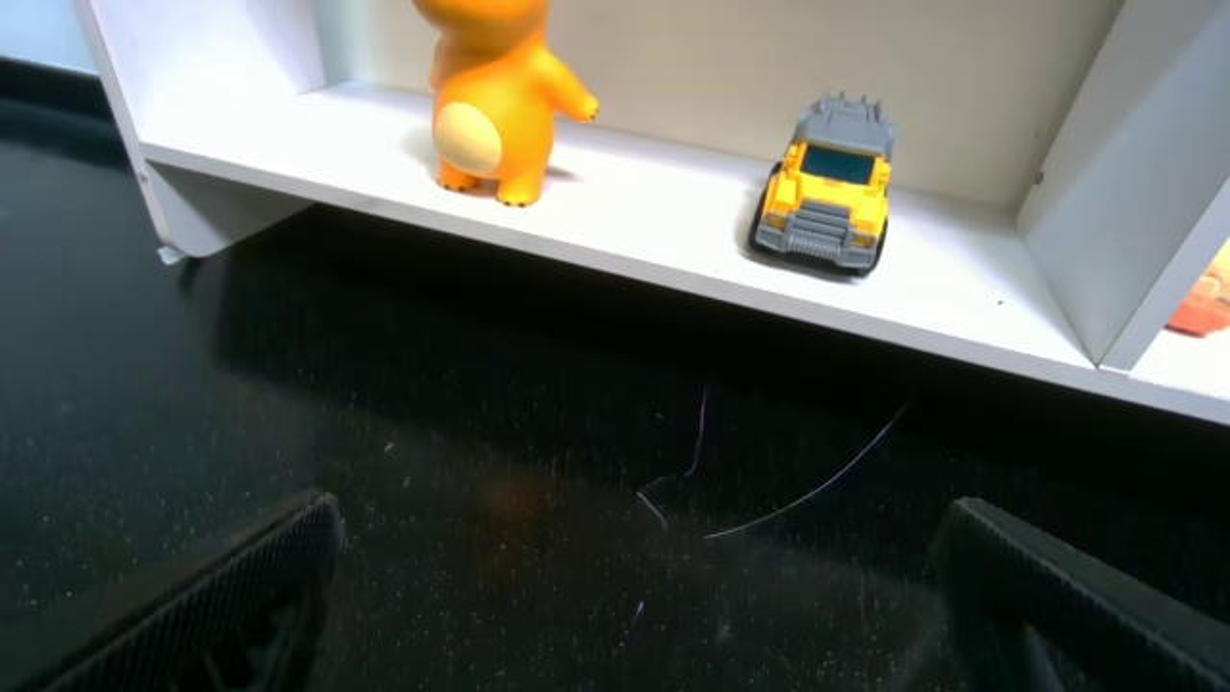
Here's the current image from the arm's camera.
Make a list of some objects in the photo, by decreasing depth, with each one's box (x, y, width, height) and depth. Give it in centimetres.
- orange dinosaur figurine: [415, 0, 183, 208]; 30.8 cm
- orange toy: [1168, 244, 62, 92]; 29.2 cm
- yellow toy truck: [748, 94, 148, 183]; 28.3 cm

